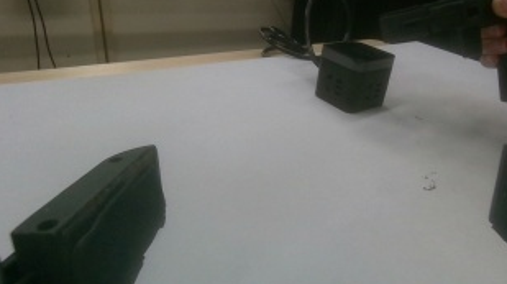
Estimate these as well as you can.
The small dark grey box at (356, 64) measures 7.1 centimetres across.
